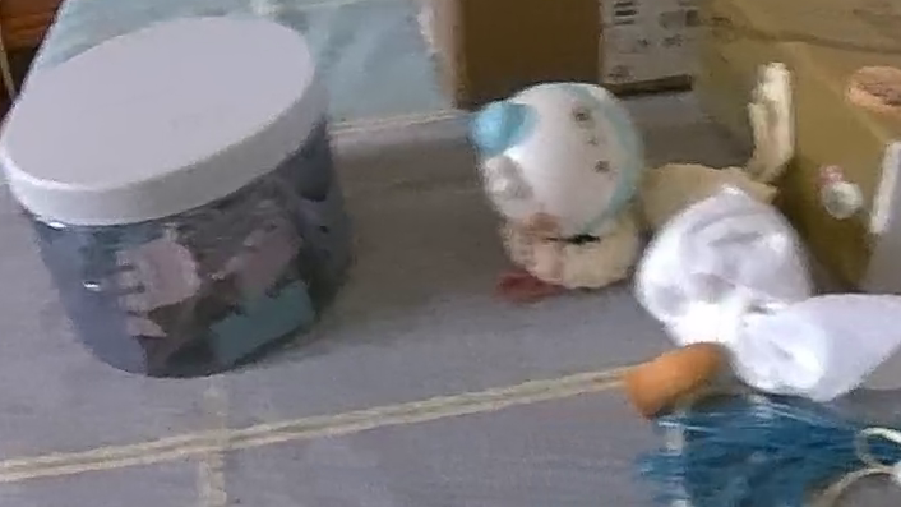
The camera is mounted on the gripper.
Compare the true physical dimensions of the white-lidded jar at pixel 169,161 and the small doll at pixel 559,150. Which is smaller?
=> small doll
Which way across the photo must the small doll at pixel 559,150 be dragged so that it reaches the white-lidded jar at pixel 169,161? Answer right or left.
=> left
